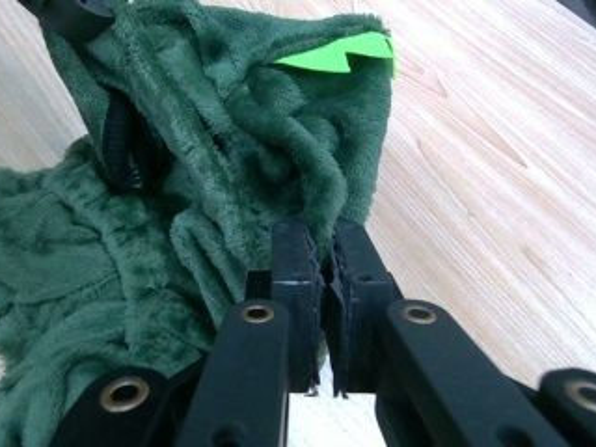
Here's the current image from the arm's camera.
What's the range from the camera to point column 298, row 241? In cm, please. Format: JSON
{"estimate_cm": 9.4}
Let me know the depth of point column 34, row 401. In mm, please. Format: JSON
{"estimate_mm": 119}
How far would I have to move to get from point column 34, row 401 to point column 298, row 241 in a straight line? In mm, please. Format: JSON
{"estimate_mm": 98}
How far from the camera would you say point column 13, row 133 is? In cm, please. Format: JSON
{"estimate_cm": 21.6}
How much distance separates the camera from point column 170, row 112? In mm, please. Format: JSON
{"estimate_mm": 139}
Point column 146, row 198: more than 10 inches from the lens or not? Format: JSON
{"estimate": false}
